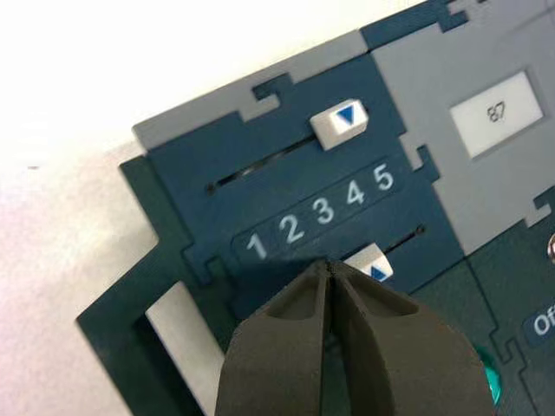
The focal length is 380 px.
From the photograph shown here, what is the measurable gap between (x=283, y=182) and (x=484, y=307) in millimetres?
108

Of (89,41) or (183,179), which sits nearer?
(183,179)

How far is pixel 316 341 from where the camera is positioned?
3.03 inches

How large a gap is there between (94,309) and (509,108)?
195 mm

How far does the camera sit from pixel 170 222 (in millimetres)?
139

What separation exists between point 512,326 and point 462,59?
0.126 meters

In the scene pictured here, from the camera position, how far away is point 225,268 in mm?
142

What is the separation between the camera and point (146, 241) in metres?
0.221

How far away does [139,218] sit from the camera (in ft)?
0.724

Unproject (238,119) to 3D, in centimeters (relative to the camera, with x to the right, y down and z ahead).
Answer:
(-1.4, -3.4, 14.4)

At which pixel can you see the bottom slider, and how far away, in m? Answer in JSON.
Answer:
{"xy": [373, 261], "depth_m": 0.147}

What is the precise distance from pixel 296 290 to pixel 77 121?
0.573ft

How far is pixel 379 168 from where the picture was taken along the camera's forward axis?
0.155 metres

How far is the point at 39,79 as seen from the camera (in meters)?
0.212

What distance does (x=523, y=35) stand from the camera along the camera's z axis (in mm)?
172

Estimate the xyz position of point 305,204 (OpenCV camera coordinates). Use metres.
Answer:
(0.011, -0.002, 0.149)

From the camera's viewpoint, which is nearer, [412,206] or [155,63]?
[412,206]

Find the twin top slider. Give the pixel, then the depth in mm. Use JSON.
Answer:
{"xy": [340, 124], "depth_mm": 137}

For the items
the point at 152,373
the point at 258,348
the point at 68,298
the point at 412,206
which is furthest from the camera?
the point at 68,298

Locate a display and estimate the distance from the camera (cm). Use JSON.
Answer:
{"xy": [498, 113], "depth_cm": 16.9}
